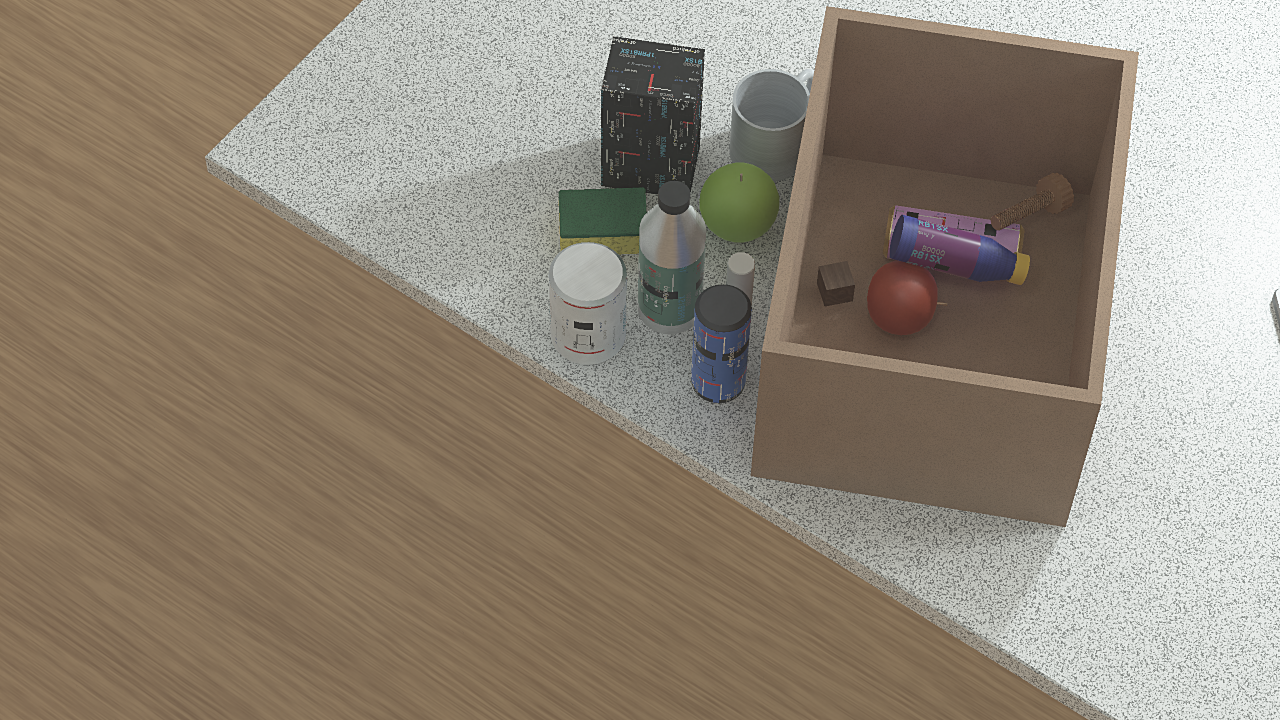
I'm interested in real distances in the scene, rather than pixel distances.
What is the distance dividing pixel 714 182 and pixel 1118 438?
46.6cm

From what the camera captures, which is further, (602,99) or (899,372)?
(602,99)

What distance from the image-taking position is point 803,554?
3.405 meters

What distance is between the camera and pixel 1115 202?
2.546 m

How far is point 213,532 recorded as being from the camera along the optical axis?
3.411 meters

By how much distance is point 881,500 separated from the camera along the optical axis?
262.7cm

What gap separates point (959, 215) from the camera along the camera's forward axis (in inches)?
108.16

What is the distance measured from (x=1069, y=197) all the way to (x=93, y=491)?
1.340 meters

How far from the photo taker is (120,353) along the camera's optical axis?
11.644 feet

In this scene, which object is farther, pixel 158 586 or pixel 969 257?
pixel 158 586

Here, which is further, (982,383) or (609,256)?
(609,256)

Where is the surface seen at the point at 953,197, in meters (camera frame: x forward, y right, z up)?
(2.815, 0.317, 0.164)

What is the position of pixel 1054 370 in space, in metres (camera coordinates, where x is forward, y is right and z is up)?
(2.704, 0.403, -0.010)

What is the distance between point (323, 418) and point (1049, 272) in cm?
110.2

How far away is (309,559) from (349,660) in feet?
0.484

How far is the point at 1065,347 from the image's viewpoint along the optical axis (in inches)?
107.05

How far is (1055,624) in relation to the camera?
2.559m
